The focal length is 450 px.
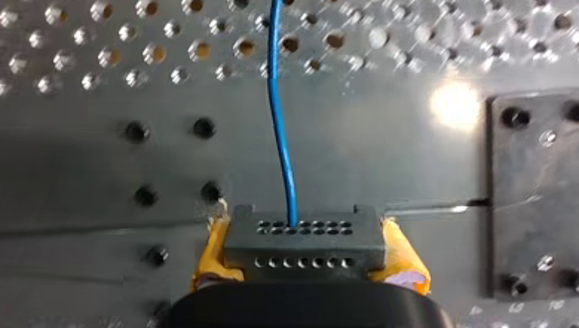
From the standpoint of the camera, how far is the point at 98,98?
0.205 metres

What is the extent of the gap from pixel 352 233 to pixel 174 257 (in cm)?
12.8

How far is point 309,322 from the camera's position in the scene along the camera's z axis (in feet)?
0.248

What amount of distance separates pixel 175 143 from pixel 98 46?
0.053m

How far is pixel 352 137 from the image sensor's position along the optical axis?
8.12 inches

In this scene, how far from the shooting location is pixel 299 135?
206 millimetres

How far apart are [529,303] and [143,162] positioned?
0.199 meters

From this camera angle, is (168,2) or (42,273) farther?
(42,273)

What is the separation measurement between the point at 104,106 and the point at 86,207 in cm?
4.9

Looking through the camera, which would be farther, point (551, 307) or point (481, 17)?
point (551, 307)

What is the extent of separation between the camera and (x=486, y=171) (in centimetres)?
20.8

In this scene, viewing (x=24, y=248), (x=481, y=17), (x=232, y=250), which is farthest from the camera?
(x=24, y=248)

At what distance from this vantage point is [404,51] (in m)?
0.199

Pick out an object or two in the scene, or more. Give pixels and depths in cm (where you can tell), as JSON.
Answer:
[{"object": "dark connector", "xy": [306, 235], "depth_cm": 11.5}, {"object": "blue cable", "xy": [281, 117]}]

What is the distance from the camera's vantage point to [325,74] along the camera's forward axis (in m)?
0.202

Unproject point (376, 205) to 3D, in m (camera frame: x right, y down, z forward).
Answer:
(0.041, 0.020, 0.211)

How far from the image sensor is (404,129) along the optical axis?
20.5 centimetres

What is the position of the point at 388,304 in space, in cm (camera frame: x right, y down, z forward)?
(1.8, 2.5, 7.9)
